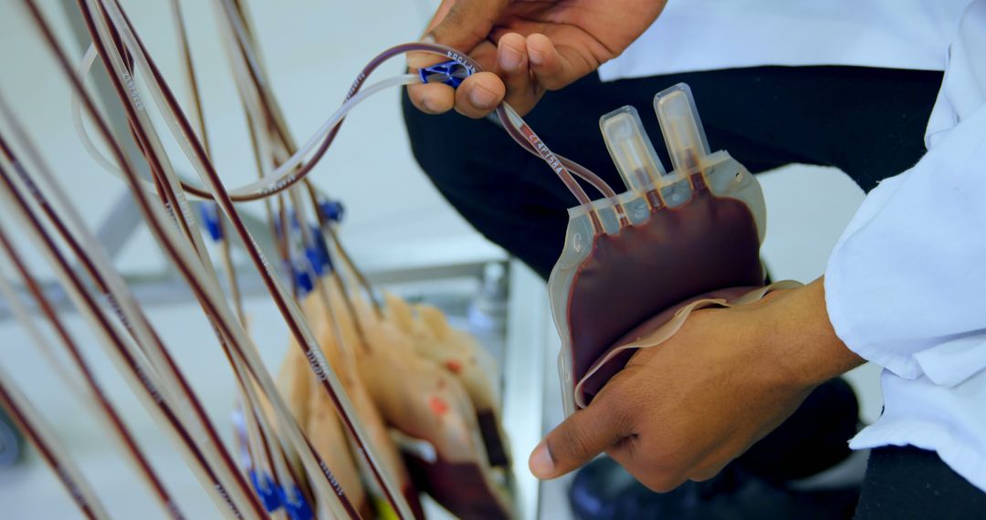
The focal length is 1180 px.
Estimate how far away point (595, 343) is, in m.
0.630
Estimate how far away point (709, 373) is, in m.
0.619
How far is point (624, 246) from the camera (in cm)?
62.3
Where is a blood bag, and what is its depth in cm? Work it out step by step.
Position in the image: (652, 240)
Edge pixels: (566, 411), (708, 146)
Span in pixels = sqrt((708 - 566)^2 + (411 - 146)^2) = 301 px
Real span: about 16.0 cm
Depth = focal length * real span / span in pixels = 1180 * 16.0 / 301 = 62.7 cm
